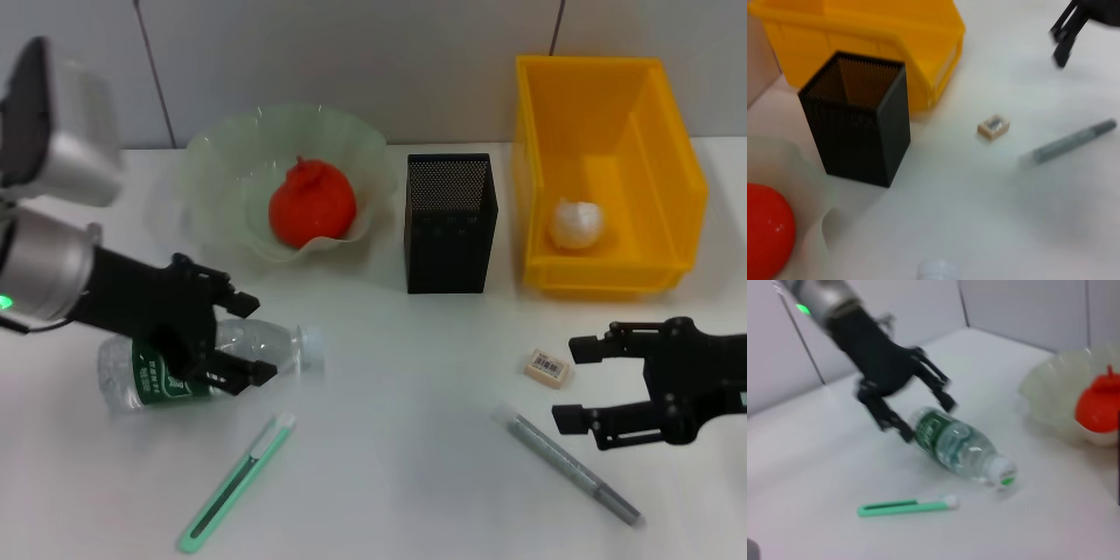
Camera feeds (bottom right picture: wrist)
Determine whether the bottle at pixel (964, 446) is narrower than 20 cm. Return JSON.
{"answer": true}
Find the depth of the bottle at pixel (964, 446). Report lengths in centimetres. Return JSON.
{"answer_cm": 42.3}
